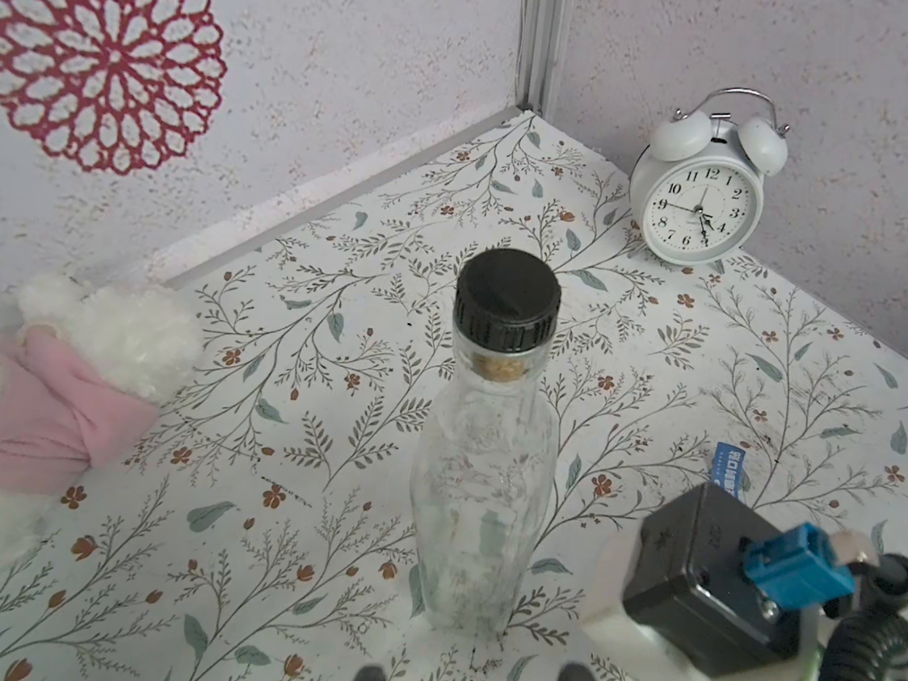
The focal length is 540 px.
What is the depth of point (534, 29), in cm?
65.0
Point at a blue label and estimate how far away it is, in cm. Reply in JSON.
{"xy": [731, 456], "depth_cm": 41.8}
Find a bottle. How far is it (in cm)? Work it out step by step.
Location: (483, 469)
Edges: (422, 431), (557, 449)
Apparent size = sqrt((557 - 422)^2 + (449 - 431)^2) = 136 px
Actual size ≈ 5.1 cm
Depth = focal length * actual size / apparent size = 540 * 5.1 / 136 = 20.2 cm
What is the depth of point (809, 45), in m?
0.477
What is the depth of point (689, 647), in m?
0.131
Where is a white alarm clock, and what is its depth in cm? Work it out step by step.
Location: (704, 163)
Edges: (648, 144), (762, 201)
Apparent size = sqrt((762 - 648)^2 + (201 - 144)^2) = 127 px
Actual size ≈ 11.2 cm
Depth = focal length * actual size / apparent size = 540 * 11.2 / 127 = 47.6 cm
